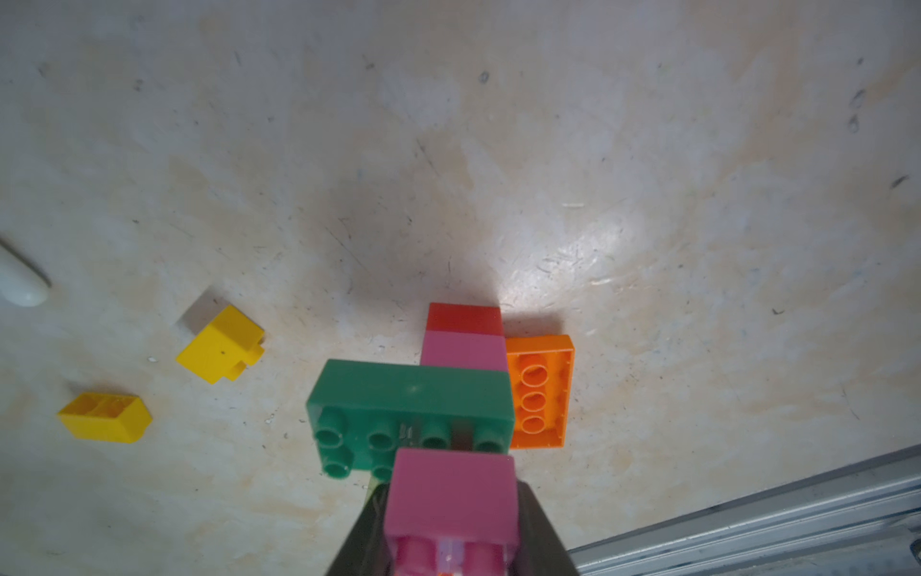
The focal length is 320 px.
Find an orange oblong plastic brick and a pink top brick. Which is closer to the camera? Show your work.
Orange oblong plastic brick: pixel (542, 356), depth: about 14.7 cm
Pink top brick: pixel (452, 500), depth: about 7.2 cm
Compare the depths: 7.2 < 14.7
Answer: pink top brick
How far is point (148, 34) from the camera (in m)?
0.097
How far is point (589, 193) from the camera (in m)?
0.116
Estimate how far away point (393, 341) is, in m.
0.157
